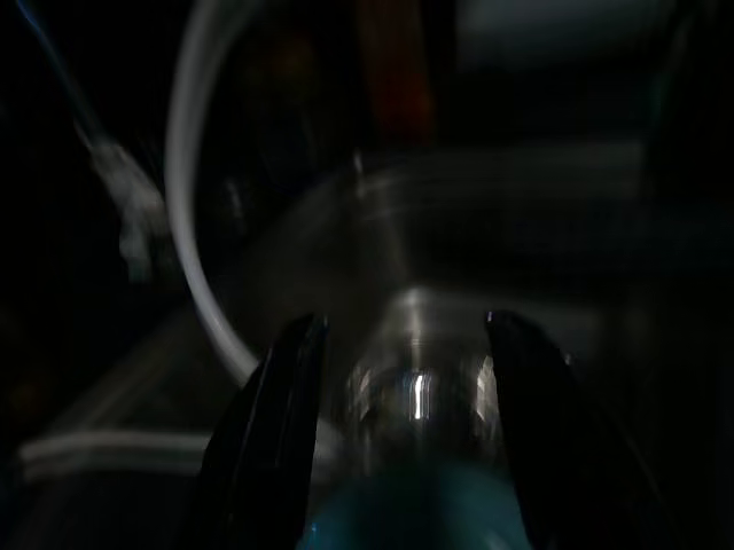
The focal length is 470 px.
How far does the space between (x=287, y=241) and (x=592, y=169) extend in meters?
0.317

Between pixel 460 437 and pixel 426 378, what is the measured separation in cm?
7.1

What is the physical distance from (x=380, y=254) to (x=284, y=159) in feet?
0.527

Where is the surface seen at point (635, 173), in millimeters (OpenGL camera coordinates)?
(259, 93, -457)

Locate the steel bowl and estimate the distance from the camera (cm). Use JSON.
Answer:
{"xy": [418, 390], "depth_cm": 47.9}

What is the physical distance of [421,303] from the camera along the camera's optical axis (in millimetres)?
583

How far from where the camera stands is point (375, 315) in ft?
1.897

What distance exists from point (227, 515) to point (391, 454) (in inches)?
15.68

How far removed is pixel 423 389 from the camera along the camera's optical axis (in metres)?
0.480

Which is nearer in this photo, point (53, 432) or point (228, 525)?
point (228, 525)

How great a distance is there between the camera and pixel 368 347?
1.861 feet

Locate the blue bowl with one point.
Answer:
(413, 517)

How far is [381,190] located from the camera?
1.839ft

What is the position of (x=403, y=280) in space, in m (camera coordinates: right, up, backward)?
(0.041, -0.013, -0.579)

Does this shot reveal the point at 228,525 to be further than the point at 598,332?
No

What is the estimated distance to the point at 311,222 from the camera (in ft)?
1.677

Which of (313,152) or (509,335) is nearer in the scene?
(509,335)

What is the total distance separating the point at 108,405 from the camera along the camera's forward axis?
1.106ft

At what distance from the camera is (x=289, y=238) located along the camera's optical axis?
48.9cm
